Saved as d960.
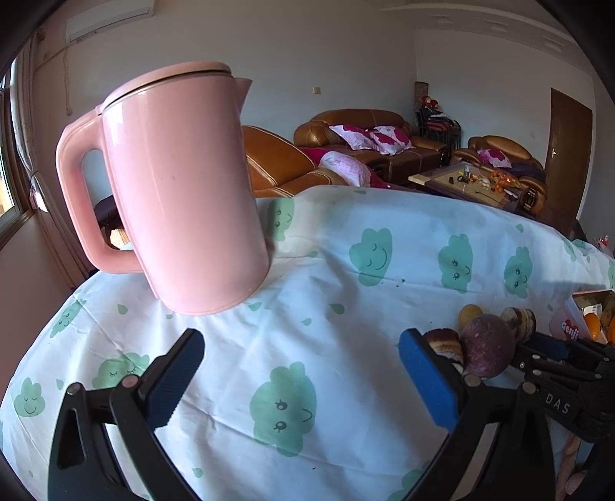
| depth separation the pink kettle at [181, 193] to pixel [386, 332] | 31 mm |
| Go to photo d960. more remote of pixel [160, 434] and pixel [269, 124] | pixel [269, 124] |
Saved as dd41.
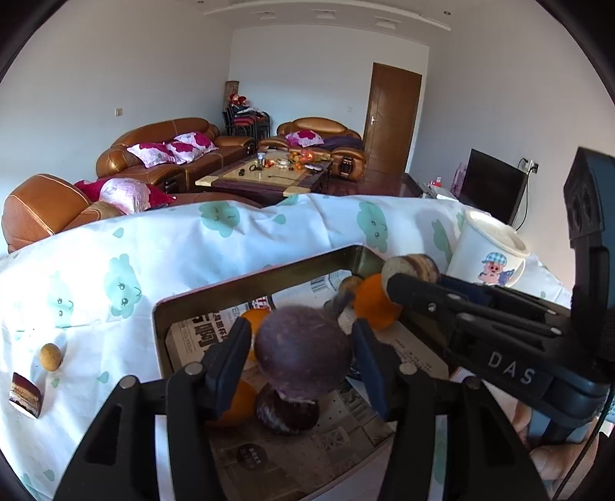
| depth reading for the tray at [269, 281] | 198 mm |
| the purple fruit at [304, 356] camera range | 87 mm |
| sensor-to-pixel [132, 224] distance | 191 mm |
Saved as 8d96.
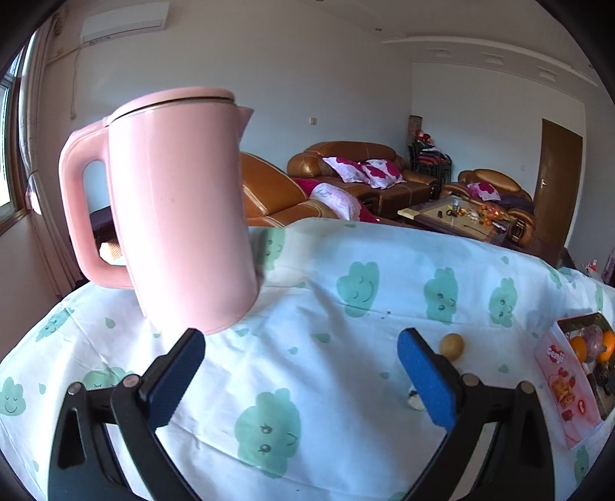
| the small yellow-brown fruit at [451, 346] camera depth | 170 mm |
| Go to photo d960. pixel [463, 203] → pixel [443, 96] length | 4532 mm |
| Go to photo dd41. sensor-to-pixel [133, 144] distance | 1734 mm |
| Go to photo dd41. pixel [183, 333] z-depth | 165 mm |
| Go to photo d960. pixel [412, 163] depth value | 2163 mm |
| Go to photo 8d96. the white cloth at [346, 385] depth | 161 mm |
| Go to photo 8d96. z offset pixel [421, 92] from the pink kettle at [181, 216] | 3001 mm |
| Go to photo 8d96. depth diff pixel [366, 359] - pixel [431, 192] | -2733 mm |
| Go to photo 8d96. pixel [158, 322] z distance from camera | 202 mm |
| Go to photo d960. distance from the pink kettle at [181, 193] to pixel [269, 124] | 2376 mm |
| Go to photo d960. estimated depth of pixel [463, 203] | 226 mm |
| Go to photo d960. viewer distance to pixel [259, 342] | 180 mm |
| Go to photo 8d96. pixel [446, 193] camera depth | 2864 mm |
